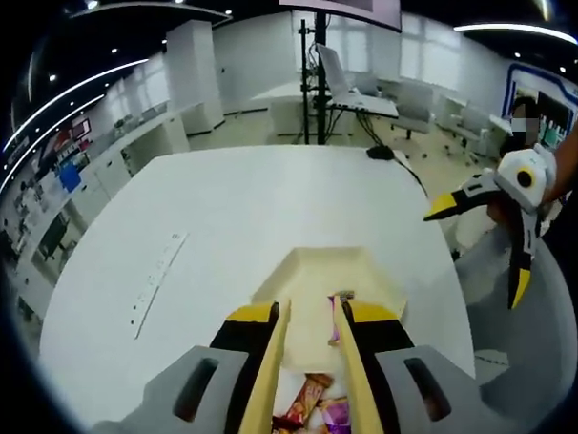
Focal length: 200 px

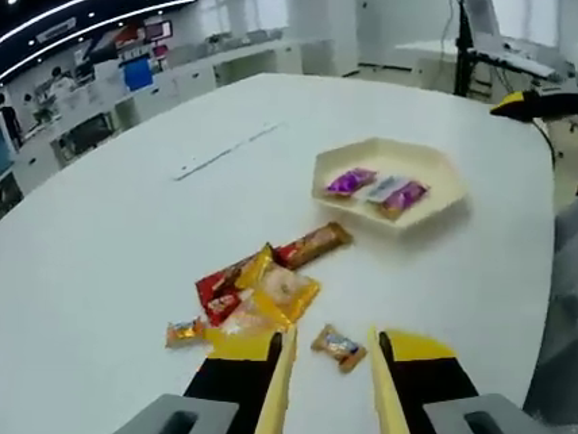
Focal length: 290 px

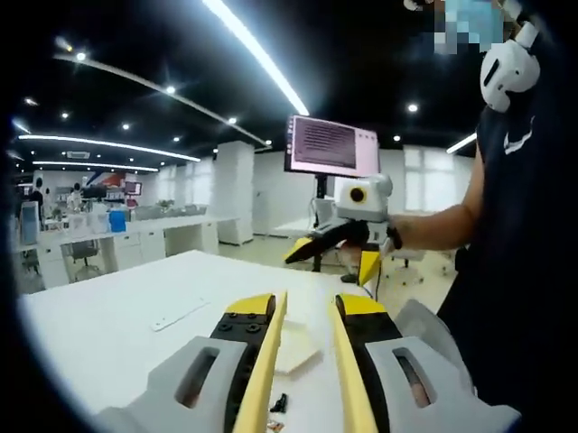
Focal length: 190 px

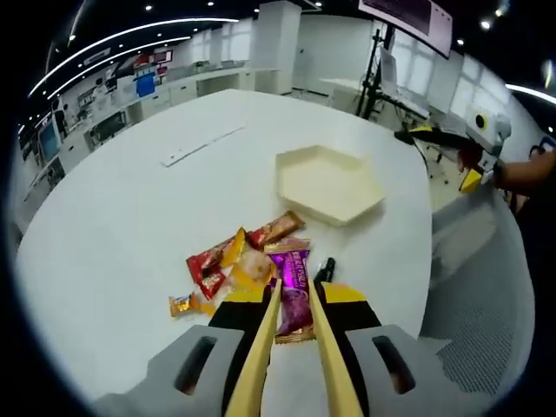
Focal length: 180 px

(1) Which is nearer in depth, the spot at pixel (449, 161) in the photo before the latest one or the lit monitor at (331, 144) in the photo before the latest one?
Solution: the lit monitor at (331, 144) in the photo before the latest one
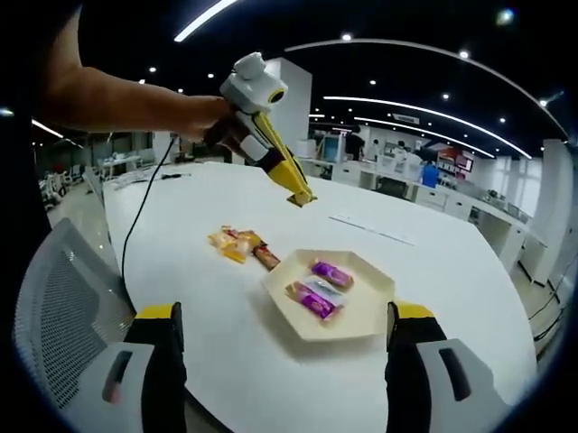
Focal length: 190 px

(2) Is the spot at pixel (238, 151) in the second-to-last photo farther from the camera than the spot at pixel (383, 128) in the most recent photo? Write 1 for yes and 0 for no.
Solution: 0
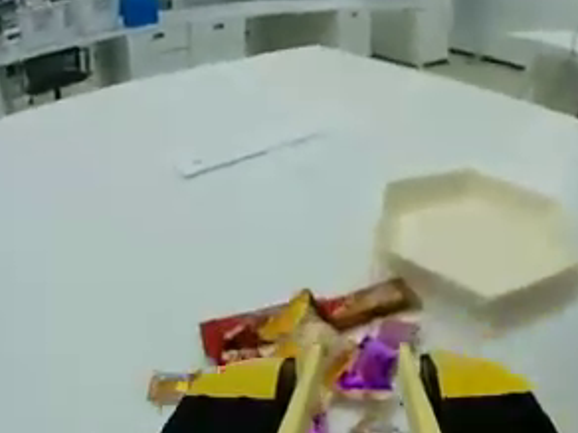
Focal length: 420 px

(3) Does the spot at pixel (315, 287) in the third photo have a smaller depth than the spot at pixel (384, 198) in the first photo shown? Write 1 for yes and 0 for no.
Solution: 0
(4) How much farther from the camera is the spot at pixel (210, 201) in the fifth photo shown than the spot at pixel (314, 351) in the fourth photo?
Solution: 52.3 cm
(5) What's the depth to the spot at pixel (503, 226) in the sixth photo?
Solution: 42.0 cm
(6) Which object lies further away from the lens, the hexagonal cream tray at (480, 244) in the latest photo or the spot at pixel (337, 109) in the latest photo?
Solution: the spot at pixel (337, 109) in the latest photo
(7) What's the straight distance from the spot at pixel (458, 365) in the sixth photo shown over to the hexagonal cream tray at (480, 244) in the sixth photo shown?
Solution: 34.2 cm
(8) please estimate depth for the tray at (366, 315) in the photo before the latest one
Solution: 24.0 cm
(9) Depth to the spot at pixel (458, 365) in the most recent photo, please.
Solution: 9.3 cm
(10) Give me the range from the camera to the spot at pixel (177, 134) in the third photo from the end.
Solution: 48.9 cm
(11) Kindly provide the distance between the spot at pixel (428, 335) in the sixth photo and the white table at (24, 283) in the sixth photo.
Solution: 39.2 cm
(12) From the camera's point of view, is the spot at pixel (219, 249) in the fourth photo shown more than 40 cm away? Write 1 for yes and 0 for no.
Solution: 0
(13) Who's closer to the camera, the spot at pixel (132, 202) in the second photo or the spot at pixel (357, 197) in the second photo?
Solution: the spot at pixel (357, 197) in the second photo
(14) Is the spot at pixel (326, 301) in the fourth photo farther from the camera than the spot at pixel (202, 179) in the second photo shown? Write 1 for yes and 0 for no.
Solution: 0
